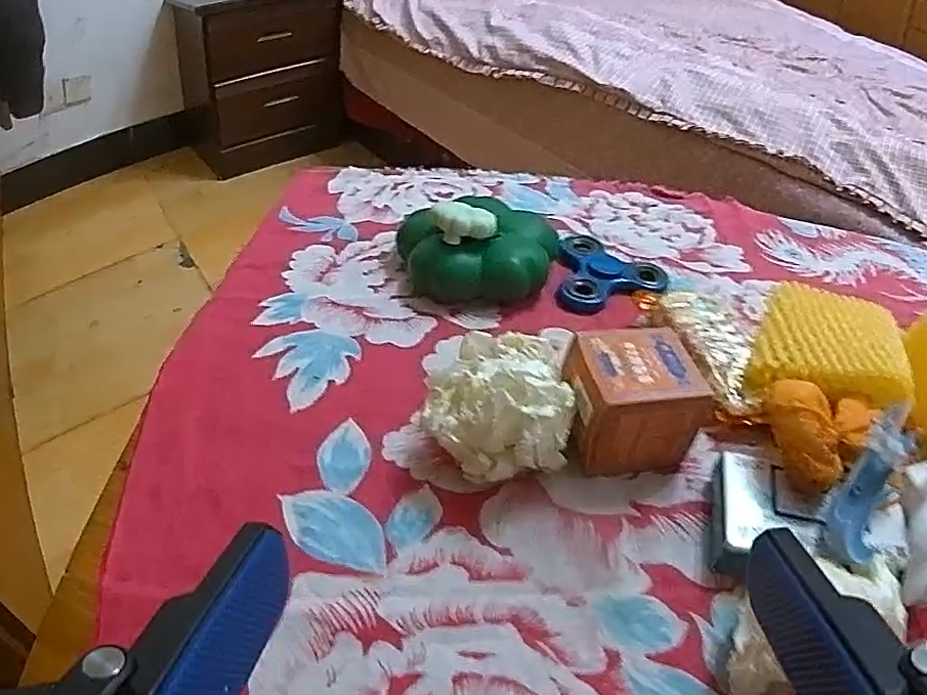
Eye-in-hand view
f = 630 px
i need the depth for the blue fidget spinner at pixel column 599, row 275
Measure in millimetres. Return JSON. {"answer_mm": 368}
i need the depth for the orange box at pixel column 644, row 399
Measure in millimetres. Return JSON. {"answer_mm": 240}
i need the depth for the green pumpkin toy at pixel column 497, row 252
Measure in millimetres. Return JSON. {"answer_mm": 341}
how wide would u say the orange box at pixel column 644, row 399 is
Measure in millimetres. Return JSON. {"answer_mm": 54}
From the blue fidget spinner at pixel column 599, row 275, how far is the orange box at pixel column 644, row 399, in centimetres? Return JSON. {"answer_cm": 14.4}
